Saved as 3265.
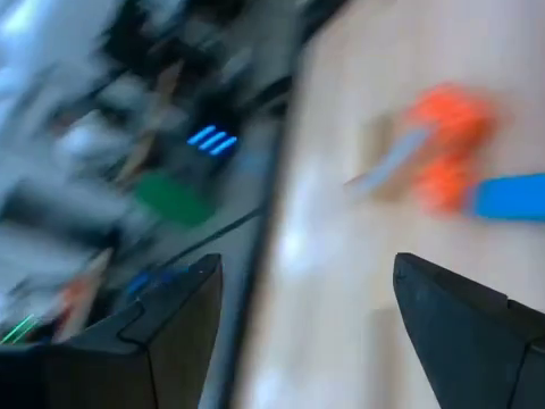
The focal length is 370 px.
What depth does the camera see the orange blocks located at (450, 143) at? Roughly 261 mm from the viewpoint.
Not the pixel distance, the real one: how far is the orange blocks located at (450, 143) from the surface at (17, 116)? Close to 3450 mm.
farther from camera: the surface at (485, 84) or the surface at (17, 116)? The more distant is the surface at (17, 116).
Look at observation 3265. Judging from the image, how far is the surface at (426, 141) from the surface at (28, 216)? I'd say 3398 mm.
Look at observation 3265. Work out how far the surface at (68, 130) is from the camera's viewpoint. 3033 mm or so.
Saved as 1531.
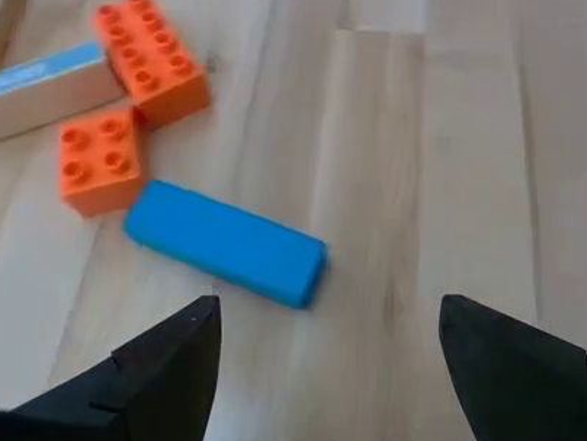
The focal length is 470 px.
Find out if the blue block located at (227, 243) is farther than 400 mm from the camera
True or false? False.
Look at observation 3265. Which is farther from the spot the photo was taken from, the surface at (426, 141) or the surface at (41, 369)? The surface at (426, 141) is farther.
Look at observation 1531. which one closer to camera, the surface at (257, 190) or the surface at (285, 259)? It looks like the surface at (285, 259) is nearer.
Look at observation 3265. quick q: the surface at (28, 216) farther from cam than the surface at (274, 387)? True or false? True.
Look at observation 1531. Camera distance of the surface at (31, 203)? The surface at (31, 203) sits about 202 mm away.
